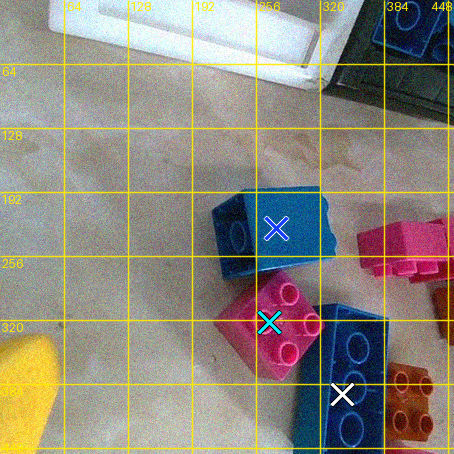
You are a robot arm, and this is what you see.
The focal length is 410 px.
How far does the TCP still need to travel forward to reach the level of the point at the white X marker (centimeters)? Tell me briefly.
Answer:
4.8 cm from the fingertips.
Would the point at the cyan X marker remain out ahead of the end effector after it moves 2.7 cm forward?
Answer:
Yes.
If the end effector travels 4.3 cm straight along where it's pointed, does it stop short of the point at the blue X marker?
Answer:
Yes.
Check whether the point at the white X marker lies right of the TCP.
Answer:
Yes.
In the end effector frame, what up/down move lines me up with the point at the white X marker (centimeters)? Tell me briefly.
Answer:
I'd say 7.0 cm down.
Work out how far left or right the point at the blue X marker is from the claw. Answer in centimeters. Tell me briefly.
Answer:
It comes to 0.5 cm right.
